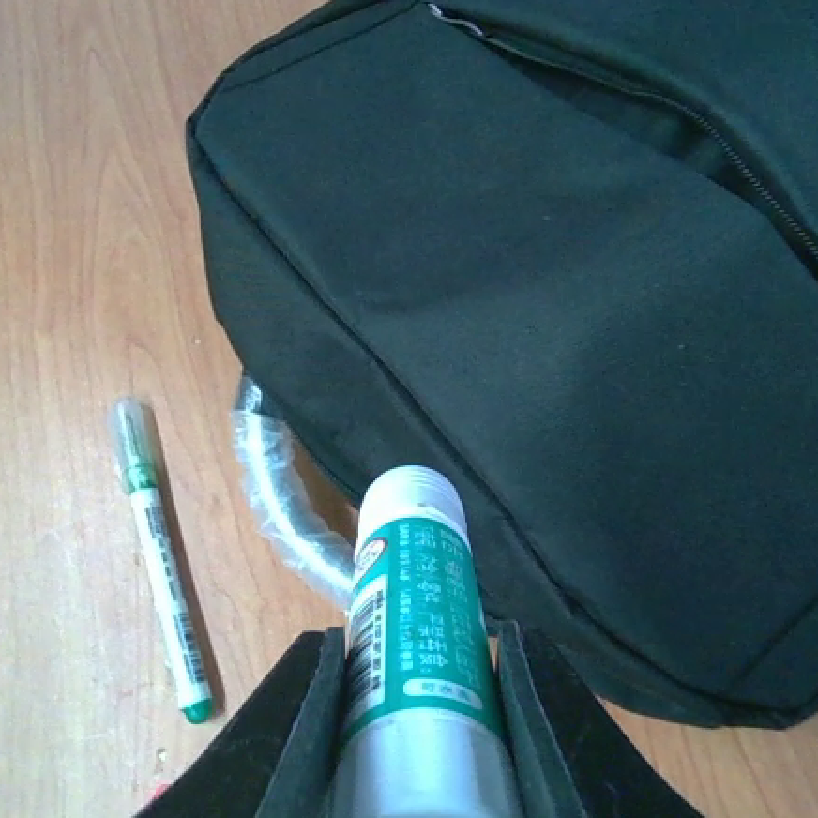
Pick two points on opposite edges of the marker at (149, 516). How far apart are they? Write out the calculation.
Real size: about 13.5 cm
Edges: (121, 401), (201, 721)
Size in the image = sqrt((201 - 121)^2 + (721 - 401)^2) = 330 px
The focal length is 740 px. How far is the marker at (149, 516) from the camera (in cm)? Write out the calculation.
Depth = focal length * real size / size in the image = 740 * 13.5 / 330 = 30.3 cm
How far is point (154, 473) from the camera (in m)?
0.31
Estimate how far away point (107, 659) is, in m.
0.29
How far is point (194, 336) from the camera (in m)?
0.33
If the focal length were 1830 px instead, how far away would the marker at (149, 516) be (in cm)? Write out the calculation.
Depth = focal length * real size / size in the image = 1830 * 13.5 / 330 = 74.9 cm
